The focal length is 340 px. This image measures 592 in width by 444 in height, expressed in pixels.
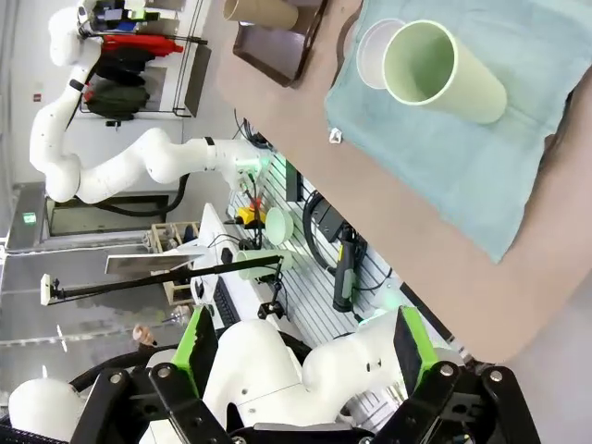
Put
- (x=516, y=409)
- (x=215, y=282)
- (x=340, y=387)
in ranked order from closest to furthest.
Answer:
(x=516, y=409) < (x=340, y=387) < (x=215, y=282)

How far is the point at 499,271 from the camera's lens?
1.241 feet

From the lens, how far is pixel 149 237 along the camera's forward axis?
352.3 cm

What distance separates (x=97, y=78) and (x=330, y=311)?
3.891 metres

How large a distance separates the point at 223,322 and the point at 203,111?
9.891 ft

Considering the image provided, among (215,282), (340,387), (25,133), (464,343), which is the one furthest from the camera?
(25,133)

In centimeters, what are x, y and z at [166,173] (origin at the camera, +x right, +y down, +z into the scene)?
(-39.4, -16.7, 93.5)

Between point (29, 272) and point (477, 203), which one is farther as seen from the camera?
point (29, 272)

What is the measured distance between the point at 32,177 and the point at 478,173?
16.358ft

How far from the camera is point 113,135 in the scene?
3773 mm

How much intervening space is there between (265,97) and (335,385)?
69.3 cm

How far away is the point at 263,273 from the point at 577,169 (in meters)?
0.832

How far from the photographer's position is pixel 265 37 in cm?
79.6

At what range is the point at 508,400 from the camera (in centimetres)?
7.5

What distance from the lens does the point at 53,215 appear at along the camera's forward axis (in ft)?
11.751

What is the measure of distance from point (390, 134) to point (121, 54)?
383.0 cm

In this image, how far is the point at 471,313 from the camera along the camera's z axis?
41.3 cm

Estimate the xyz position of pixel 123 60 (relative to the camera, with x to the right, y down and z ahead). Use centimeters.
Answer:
(-200.8, -192.7, 312.0)

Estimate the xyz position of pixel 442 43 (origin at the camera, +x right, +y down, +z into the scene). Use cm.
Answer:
(14.9, -19.5, 29.1)

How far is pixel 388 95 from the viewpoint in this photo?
0.492 metres

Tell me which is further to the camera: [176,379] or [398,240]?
[398,240]

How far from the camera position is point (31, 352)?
220.4 centimetres

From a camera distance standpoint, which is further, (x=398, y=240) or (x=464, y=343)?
(x=398, y=240)
